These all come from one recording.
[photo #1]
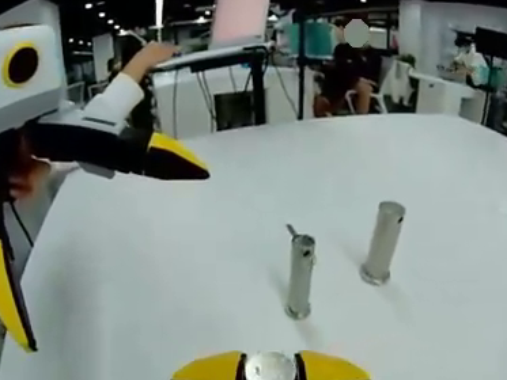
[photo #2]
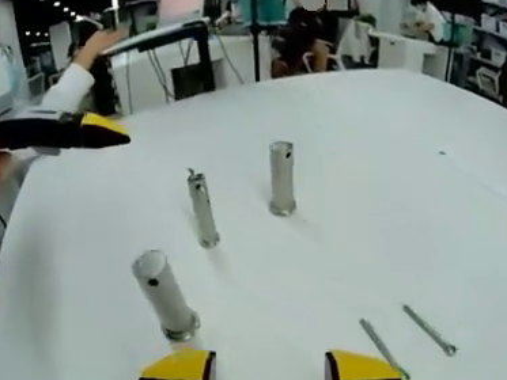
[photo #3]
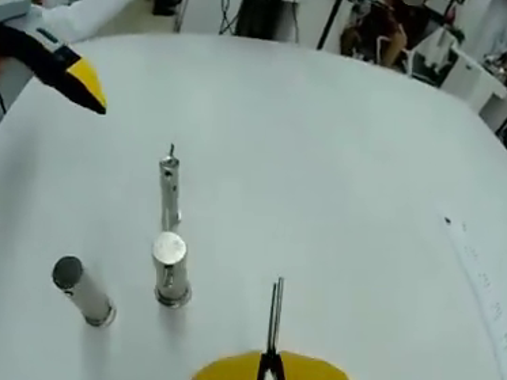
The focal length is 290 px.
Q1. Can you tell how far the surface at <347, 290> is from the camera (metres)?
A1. 0.220 m

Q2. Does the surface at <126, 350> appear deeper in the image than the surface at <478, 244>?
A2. No

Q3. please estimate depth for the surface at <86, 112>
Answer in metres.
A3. 0.300 m

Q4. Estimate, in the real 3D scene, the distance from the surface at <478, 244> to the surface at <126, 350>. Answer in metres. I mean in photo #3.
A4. 0.427 m

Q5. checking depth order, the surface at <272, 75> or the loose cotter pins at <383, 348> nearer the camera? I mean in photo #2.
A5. The loose cotter pins at <383, 348>

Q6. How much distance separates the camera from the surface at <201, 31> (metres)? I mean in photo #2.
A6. 0.689 m

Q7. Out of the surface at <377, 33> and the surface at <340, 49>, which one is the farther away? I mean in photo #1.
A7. The surface at <377, 33>

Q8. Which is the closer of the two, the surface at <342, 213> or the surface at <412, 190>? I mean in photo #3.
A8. The surface at <342, 213>

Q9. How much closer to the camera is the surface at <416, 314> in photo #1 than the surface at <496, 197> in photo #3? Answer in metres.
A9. 0.237 m

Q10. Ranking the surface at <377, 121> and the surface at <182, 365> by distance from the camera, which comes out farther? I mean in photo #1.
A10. The surface at <377, 121>

